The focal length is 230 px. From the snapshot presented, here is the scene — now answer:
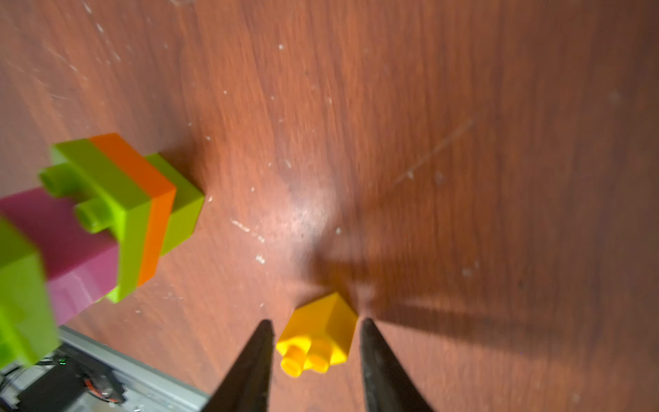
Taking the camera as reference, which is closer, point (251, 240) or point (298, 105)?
point (298, 105)

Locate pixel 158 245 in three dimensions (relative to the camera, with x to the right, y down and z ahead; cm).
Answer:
(-6.9, 1.7, 9.9)

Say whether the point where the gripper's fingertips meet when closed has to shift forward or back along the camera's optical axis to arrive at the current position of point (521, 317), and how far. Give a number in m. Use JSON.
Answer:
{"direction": "back", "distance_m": 0.023}

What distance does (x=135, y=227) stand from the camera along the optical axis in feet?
0.262

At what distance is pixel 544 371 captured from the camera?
3.03 inches

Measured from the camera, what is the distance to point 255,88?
0.076 m

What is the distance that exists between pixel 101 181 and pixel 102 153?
0.46 inches

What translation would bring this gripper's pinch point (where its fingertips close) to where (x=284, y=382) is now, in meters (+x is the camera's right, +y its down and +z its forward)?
(-0.022, 0.056, 0.051)

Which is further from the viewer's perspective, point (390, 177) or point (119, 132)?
point (119, 132)

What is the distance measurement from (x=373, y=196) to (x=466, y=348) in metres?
0.064

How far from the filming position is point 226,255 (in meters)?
0.117

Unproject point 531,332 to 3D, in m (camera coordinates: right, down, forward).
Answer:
(0.068, 0.039, 0.073)

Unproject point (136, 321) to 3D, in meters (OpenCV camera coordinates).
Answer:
(-0.164, 0.101, 0.207)

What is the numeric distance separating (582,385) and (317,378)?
0.109m

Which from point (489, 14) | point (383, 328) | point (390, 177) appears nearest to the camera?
point (489, 14)

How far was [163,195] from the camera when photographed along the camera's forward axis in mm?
81

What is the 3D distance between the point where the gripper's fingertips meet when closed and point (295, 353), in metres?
0.012

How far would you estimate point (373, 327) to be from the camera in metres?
0.087

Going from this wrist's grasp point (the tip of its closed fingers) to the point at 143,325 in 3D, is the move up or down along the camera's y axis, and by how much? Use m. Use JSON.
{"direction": "down", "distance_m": 0.051}

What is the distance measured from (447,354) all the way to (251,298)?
9.3cm

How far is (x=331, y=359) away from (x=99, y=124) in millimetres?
148

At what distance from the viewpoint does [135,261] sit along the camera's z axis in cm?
9.3

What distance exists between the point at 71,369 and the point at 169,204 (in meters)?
0.491

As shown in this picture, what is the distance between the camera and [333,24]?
2.38 inches

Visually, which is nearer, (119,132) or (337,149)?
(337,149)

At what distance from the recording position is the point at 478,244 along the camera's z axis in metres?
0.068

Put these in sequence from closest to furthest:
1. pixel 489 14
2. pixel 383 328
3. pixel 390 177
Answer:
pixel 489 14 → pixel 390 177 → pixel 383 328
